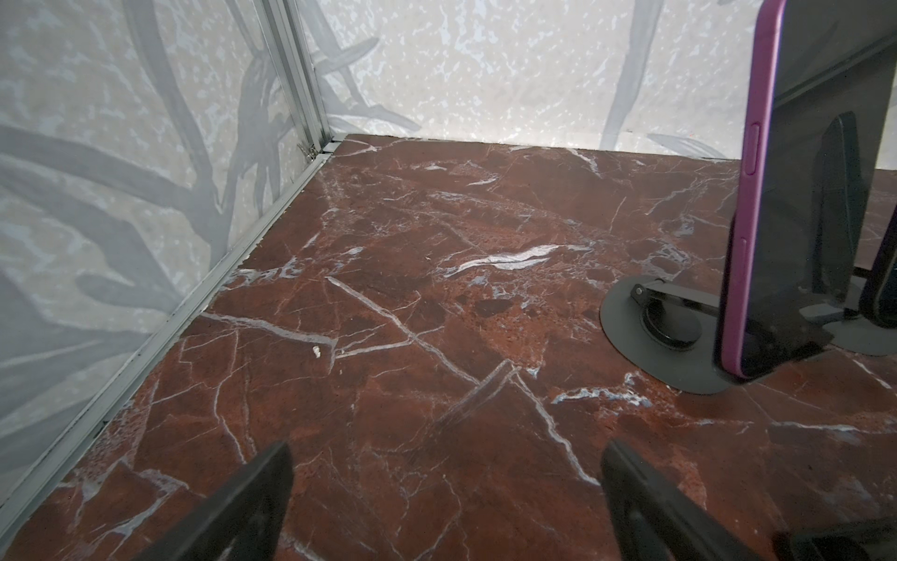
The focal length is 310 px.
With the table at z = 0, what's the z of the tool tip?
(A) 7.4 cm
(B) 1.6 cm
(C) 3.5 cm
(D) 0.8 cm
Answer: (A) 7.4 cm
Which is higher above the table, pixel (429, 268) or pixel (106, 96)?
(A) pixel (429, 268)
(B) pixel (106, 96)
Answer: (B) pixel (106, 96)
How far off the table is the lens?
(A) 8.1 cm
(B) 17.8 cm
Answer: (B) 17.8 cm
